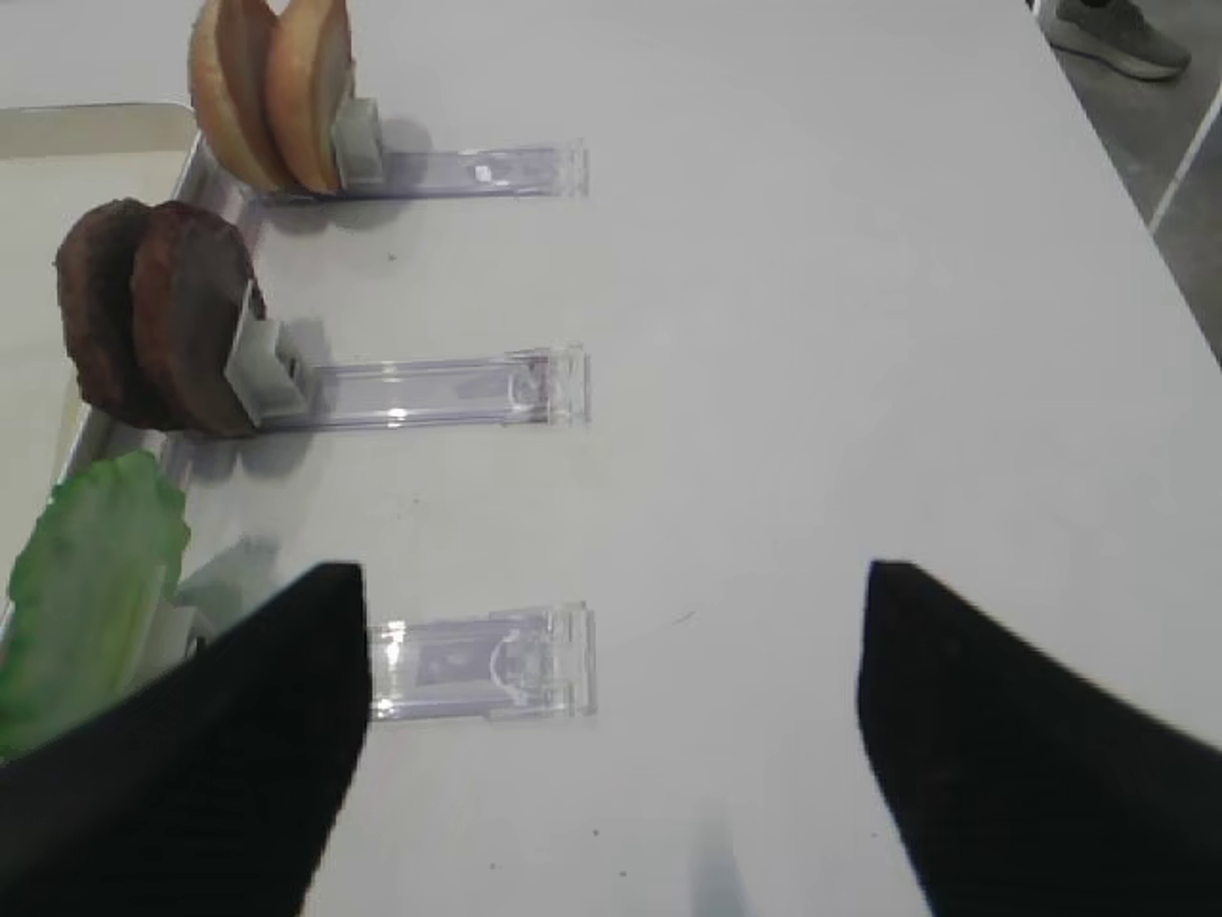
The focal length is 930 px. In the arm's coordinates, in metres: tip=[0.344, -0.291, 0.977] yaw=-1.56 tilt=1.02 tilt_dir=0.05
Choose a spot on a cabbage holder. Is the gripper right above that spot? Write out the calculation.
Cabbage holder: pixel (478, 665)
Spot straight below the gripper: (644, 908)
Error right in the picture: about -0.058 m
Error up in the picture: about 0.077 m
Picture right, in the arm's axes = (cos(yaw), sin(yaw)) = (cos(-1.56), sin(-1.56)) = (0.011, -1.000)
Picture up, in the arm's axes = (-sin(yaw), cos(yaw)) = (1.000, 0.011)
Move = error right * picture right + error up * picture up = -0.058 * (0.011, -1.000) + 0.077 * (1.000, 0.011) = (0.076, 0.059) m
New position = tip + move = (0.344, -0.291) + (0.076, 0.059) = (0.420, -0.232) m
Distance to move = sqrt(0.076^2 + 0.059^2) = 0.096 m
Lined up (within 0.02 m)? 0.096 >= 0.02, so no
